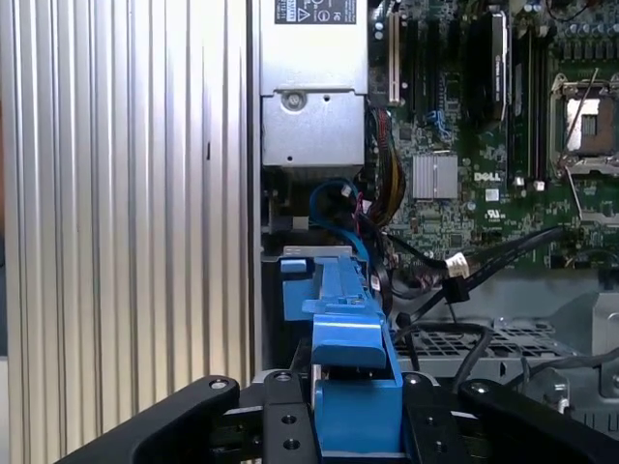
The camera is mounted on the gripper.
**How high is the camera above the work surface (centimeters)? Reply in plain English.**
It's 40.0 centimetres up.

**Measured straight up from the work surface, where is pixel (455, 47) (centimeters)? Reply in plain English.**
Its height is 2.3 centimetres.

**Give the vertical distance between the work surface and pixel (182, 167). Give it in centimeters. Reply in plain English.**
Its height is 0.0 centimetres.

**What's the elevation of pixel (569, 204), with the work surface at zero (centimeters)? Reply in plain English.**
It's 1.7 centimetres up.

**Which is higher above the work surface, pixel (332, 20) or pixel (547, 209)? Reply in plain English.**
It's pixel (332, 20).

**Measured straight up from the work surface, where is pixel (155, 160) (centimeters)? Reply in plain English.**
It's 0.0 centimetres up.

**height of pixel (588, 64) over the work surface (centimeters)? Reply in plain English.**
It's 2.1 centimetres up.

